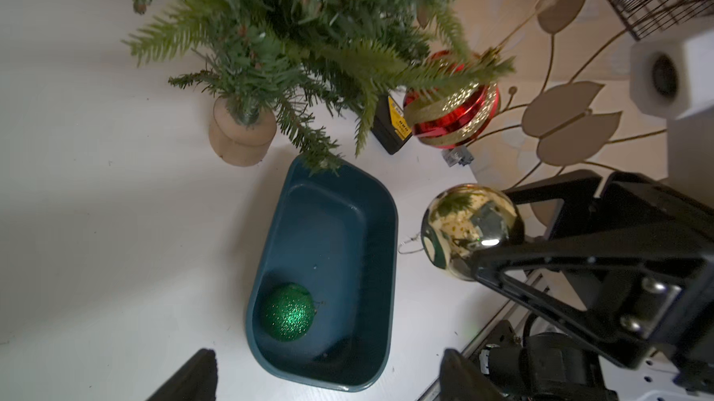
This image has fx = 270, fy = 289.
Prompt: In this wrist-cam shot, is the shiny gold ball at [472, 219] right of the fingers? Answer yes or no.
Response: yes

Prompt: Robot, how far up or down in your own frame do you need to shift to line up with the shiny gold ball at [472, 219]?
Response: up by 10 mm

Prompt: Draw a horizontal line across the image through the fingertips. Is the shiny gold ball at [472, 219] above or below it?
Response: above

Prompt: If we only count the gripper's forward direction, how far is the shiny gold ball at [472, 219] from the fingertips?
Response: 81 mm

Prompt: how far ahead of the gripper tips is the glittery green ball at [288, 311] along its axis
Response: 137 mm

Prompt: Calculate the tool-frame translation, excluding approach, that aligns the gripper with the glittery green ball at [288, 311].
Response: left by 41 mm, down by 119 mm

